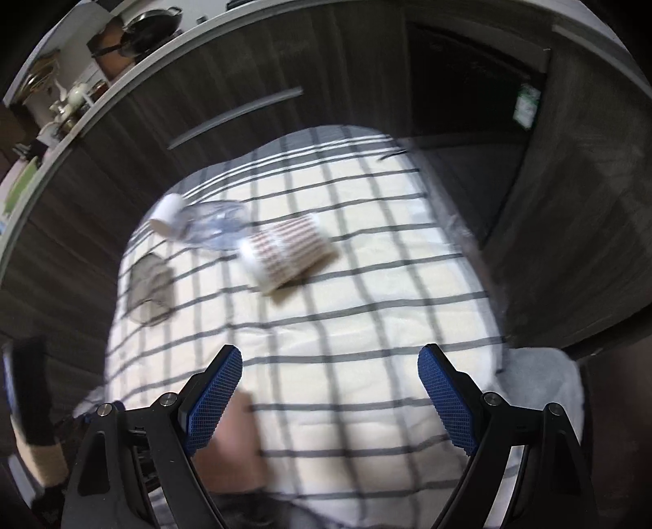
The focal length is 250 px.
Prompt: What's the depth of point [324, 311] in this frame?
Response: 10.7 inches from the camera.

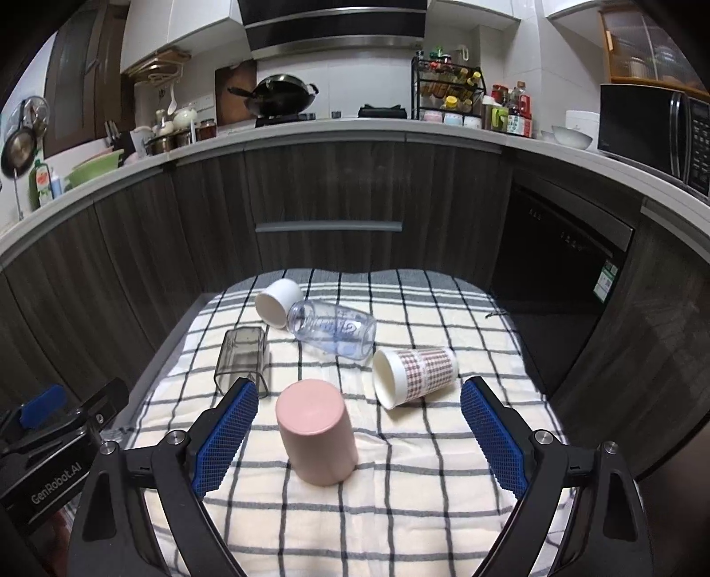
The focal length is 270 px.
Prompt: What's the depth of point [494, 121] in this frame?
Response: 32.4 inches from the camera.

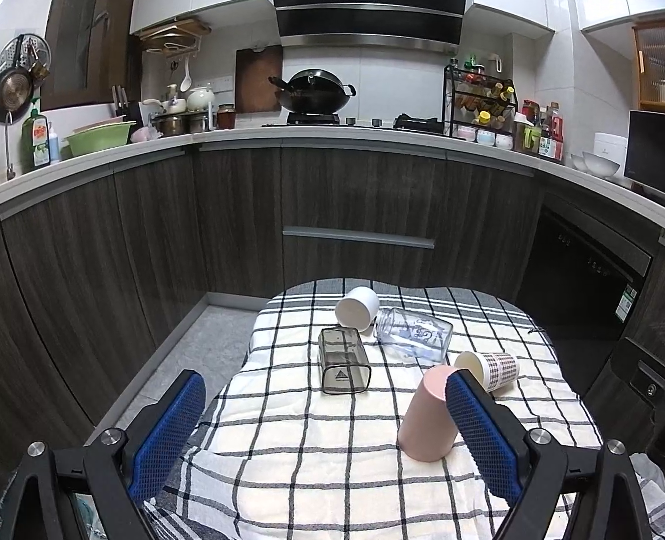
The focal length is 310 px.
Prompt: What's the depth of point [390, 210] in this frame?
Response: 43.5 inches from the camera.

